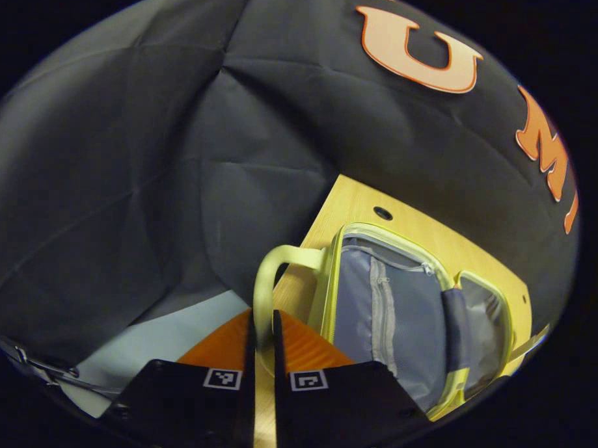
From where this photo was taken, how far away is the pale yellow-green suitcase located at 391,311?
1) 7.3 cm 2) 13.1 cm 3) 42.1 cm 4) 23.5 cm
4
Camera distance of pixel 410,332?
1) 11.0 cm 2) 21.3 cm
2
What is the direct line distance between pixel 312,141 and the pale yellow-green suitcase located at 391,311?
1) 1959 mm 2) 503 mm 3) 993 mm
2
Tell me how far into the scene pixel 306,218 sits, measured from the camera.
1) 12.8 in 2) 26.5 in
2
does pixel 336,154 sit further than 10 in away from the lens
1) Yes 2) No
1
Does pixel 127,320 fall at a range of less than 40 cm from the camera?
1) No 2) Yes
1
